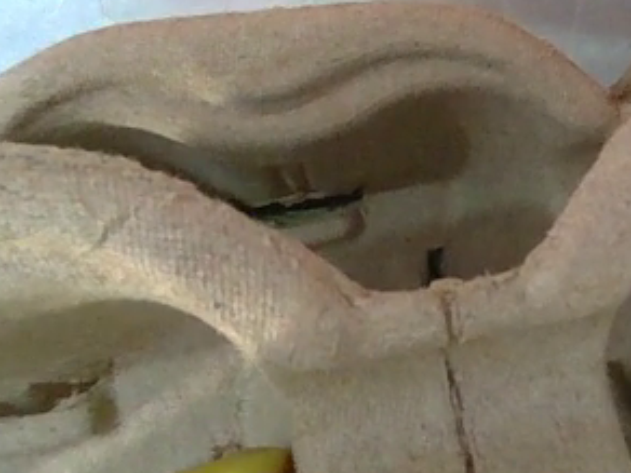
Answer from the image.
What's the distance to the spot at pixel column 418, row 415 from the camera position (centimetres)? Looks like 7.5 cm.
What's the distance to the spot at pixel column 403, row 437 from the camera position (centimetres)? Somewhere near 7.5 cm.
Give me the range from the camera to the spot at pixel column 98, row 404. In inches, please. 4.6 in from the camera.
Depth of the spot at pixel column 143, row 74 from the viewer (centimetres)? Looks like 11.1 cm.
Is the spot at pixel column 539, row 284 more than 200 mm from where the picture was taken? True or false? false
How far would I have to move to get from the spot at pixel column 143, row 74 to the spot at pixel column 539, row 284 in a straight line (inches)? It comes to 2.4 in.
